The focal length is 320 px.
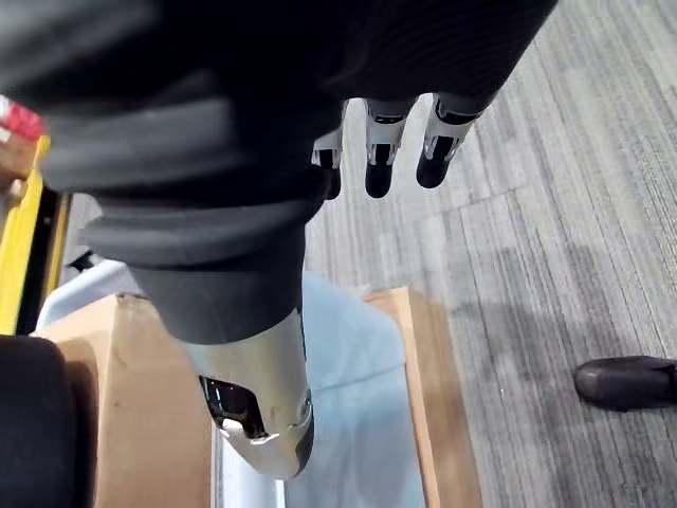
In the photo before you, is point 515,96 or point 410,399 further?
point 515,96

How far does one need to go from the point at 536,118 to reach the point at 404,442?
0.639 metres

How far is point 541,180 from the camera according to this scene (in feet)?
1.942

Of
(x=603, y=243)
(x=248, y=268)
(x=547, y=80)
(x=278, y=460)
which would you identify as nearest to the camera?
(x=248, y=268)

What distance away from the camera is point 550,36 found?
25.70 inches

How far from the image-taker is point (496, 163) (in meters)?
0.641

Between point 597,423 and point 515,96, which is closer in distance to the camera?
point 597,423

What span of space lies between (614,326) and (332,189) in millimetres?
551

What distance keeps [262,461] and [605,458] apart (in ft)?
1.954

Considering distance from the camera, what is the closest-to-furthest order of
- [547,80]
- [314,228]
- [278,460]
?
[278,460] → [547,80] → [314,228]

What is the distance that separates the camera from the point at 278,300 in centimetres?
6.8

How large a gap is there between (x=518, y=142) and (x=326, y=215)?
45.3cm

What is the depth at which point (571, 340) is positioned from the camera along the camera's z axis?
508 mm

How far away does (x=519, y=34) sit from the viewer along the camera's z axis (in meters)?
0.061

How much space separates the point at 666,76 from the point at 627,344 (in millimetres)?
466

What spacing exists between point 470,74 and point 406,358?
0.430 metres

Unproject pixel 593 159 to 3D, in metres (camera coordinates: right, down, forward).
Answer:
(0.463, -0.184, 0.559)

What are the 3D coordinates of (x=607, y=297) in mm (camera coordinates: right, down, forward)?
(435, 52, 499)

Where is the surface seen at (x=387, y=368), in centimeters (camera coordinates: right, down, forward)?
(7.0, 12.6, 38.7)

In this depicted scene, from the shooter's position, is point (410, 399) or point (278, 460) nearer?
point (278, 460)

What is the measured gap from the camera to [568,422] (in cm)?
48.5

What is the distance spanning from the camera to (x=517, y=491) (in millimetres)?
497

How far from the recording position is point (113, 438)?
13.8cm
